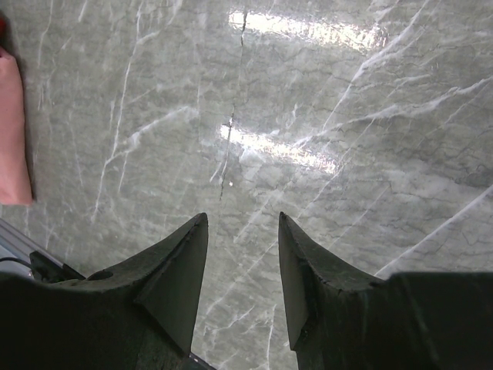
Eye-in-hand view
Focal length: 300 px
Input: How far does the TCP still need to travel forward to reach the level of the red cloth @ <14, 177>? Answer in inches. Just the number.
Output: 7.8
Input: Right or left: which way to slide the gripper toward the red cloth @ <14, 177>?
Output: left
